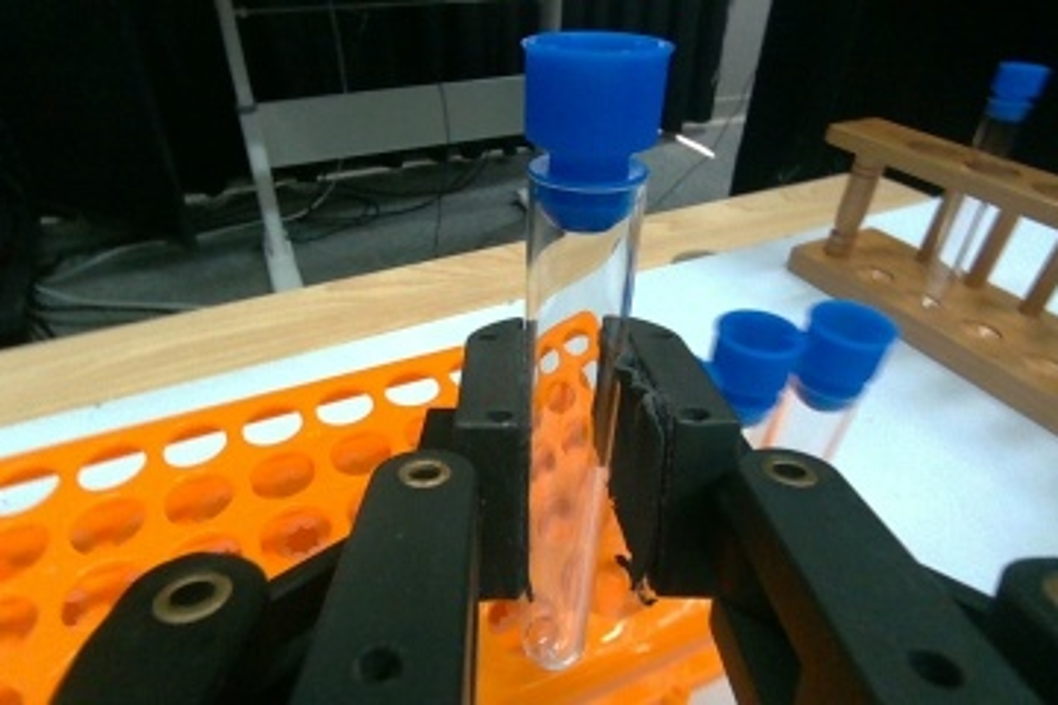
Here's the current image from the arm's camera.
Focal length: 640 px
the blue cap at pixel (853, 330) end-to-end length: 2.2 centimeters
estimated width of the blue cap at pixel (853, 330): 1.5 centimeters
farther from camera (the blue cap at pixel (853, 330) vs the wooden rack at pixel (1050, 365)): the wooden rack
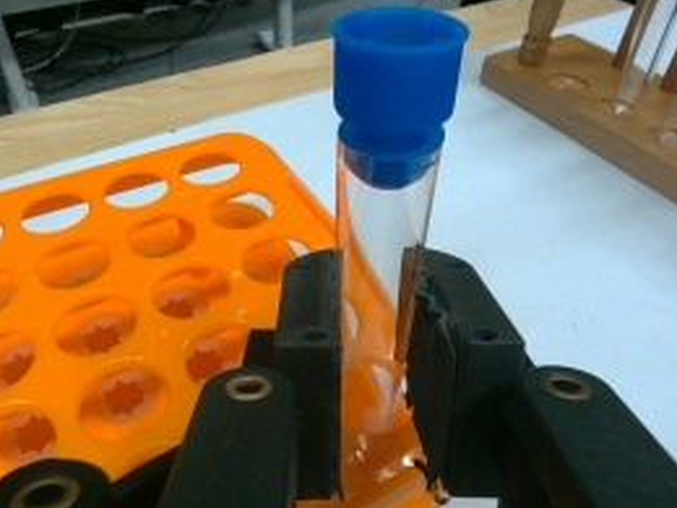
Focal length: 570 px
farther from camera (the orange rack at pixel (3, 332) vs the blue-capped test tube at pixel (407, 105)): the orange rack
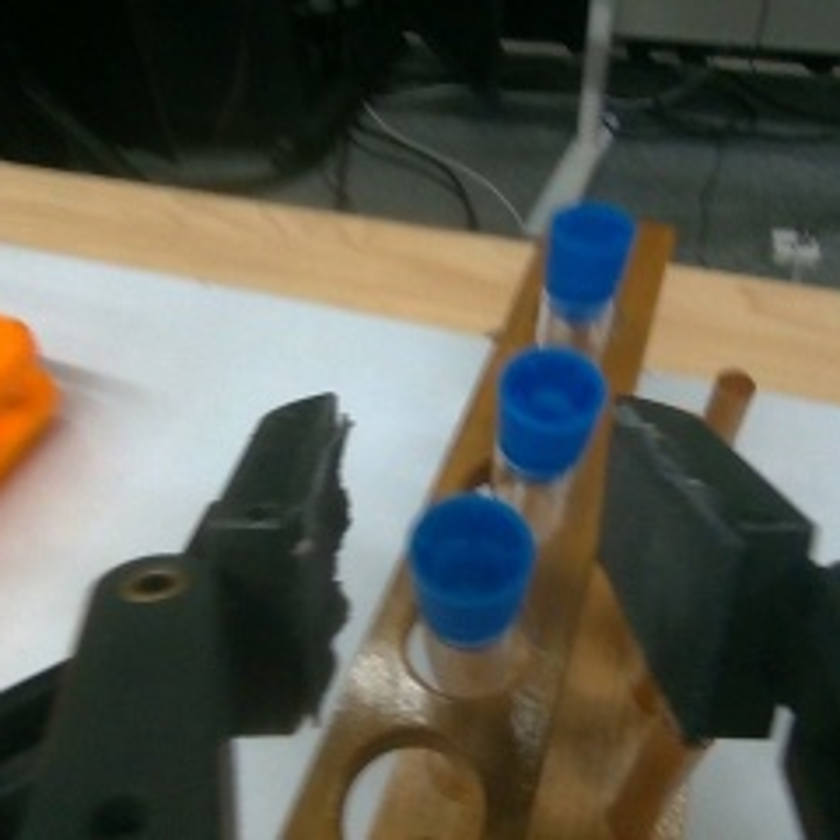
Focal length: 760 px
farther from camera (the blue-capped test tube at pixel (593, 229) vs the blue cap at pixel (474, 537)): the blue-capped test tube
